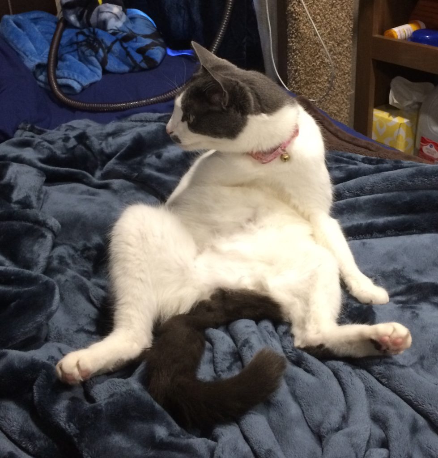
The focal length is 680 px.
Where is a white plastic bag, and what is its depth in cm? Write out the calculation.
Pixel: (408, 93)
Edges: (389, 95), (433, 90)
Apparent span = sqrt((433 - 389)^2 + (95 - 90)^2) = 44 px
Actual span: about 10.3 cm
Depth = focal length * actual span / apparent span = 680 * 10.3 / 44 = 159.2 cm
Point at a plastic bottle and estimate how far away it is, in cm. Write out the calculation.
Pixel: (404, 30)
Edges: (385, 36), (424, 23)
Apparent span = sqrt((424 - 385)^2 + (36 - 23)^2) = 41 px
Actual span: about 9.0 cm
Depth = focal length * actual span / apparent span = 680 * 9.0 / 41 = 149.3 cm
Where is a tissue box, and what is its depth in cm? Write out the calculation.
Pixel: (395, 128)
Edges: (374, 110), (414, 144)
Apparent span = sqrt((414 - 374)^2 + (144 - 110)^2) = 52 px
Actual span: about 12.7 cm
Depth = focal length * actual span / apparent span = 680 * 12.7 / 52 = 166.1 cm
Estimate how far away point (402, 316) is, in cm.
103.4
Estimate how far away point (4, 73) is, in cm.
143.7
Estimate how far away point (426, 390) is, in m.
0.935
